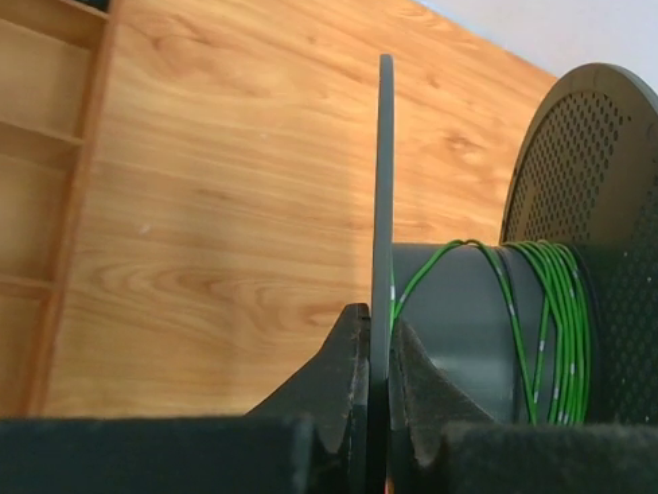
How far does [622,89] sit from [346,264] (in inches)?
14.13

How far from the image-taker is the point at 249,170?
0.459 meters

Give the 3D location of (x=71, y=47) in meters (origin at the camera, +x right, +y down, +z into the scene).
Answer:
(-0.167, -0.130, 0.396)

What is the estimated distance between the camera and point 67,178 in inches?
14.59

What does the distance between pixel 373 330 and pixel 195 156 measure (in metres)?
0.347

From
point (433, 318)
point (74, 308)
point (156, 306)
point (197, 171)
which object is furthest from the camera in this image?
point (197, 171)

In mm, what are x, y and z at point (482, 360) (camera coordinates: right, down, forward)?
(42, 31, 157)

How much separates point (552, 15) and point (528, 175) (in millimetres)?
522

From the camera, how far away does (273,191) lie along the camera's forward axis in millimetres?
467

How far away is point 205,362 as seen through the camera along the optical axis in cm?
40.7

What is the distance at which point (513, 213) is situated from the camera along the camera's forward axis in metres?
0.223

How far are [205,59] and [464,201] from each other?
289 mm

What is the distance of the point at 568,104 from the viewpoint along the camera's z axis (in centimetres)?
17.6

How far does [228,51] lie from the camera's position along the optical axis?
18.51 inches

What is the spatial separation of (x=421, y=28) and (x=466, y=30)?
76 millimetres

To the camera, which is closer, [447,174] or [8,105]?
[8,105]

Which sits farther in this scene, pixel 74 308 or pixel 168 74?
pixel 168 74

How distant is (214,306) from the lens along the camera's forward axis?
1.375 feet

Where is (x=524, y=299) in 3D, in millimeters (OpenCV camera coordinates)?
(56, 15, 163)

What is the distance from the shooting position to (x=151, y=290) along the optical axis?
15.64 inches

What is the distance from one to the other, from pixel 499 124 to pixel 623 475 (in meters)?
0.672

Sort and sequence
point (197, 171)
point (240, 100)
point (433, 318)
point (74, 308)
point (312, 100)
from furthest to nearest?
point (312, 100) > point (240, 100) > point (197, 171) > point (74, 308) > point (433, 318)

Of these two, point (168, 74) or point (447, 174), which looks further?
point (447, 174)
